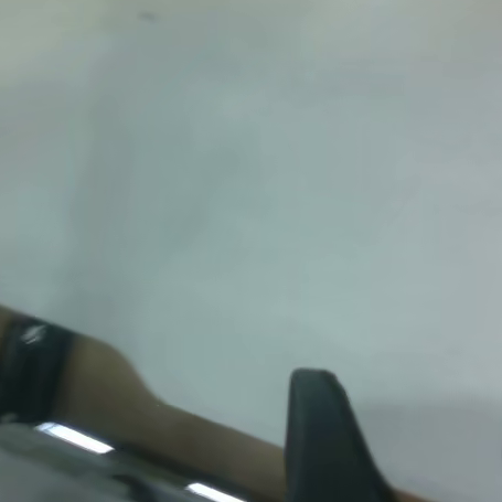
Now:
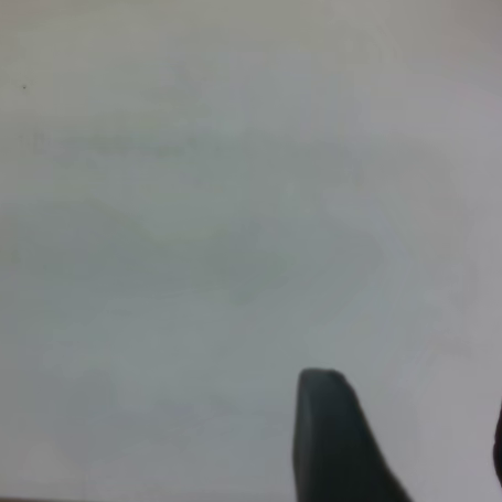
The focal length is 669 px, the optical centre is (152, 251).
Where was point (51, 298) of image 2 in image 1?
[266, 246]
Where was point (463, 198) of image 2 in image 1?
out of view
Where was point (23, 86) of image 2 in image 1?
[277, 3]
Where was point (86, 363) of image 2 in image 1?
[290, 319]
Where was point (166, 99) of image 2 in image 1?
[436, 37]
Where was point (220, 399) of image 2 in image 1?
[421, 388]
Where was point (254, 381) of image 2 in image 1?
[463, 379]
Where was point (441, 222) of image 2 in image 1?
out of view
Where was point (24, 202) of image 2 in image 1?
[256, 139]
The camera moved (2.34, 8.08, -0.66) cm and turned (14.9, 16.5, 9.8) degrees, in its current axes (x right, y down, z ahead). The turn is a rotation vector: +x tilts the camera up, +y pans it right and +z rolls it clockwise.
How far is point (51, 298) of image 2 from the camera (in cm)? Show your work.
Same point in image 1: (266, 246)
Lens distortion: small
Without the rotation = (266, 246) rotated by (-14.9, -16.5, -9.8) degrees = (85, 420)
Parallax in y = 420 − 298 = 122 px
Pixels from centre = 420 − 251 = 169 px
Depth = (focal length × move down − pixels from centre × move ahead) ÷ parallax = (669 × 8.08 − 169 × (-0.66)) ÷ 122 = (5405.52 − (-111.54)) ÷ 122 = 5517.06 ÷ 122 = 45.2 cm
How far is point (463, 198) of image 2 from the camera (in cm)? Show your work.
Same point in image 1: out of view, so can't triangulate
Depth by eye ≈ 47.3 cm
